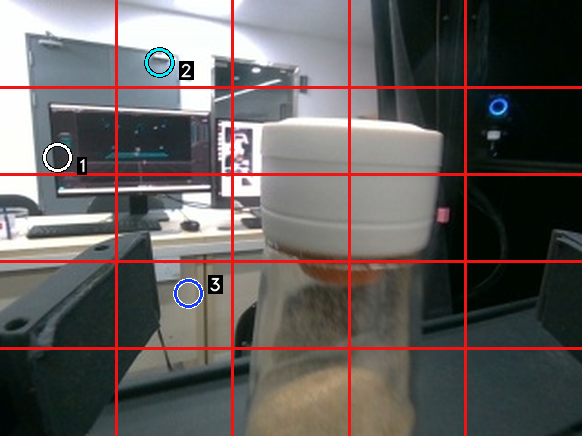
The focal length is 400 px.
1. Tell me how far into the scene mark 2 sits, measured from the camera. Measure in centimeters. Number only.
337
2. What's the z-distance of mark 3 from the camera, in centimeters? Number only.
145
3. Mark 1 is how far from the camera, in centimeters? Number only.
151
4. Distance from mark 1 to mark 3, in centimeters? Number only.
71
